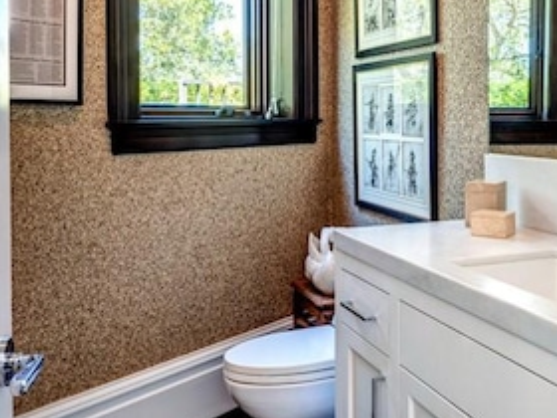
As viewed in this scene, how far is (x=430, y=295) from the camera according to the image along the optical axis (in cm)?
125

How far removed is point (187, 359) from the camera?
8.21ft

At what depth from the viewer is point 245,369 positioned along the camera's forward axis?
1988mm

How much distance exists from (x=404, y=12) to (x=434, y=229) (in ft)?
2.89

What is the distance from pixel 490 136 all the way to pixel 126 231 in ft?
4.29

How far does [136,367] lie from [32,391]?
34cm

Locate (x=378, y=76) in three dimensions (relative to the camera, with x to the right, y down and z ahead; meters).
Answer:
(0.40, -0.53, 2.33)

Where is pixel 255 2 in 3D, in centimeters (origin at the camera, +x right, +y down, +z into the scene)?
(-10, -91, 263)

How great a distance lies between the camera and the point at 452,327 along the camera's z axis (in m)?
1.18

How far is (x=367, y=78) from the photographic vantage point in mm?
2440

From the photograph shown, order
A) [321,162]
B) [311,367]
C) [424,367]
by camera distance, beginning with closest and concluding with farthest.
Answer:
[424,367]
[311,367]
[321,162]

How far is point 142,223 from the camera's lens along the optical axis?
2.32m

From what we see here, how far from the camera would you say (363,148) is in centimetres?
252

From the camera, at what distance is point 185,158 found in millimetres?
2401

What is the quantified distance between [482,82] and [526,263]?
0.68 metres

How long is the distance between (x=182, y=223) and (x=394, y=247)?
114cm

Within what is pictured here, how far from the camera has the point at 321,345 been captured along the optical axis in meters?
2.10

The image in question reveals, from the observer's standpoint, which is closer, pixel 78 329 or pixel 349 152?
pixel 78 329

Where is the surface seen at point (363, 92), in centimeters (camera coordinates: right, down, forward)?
(36, -49, 249)

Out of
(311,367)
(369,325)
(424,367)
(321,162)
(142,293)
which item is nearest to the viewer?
(424,367)

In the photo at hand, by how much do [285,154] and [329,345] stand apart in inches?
36.0

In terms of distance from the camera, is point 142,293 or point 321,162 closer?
point 142,293

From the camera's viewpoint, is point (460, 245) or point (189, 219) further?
point (189, 219)
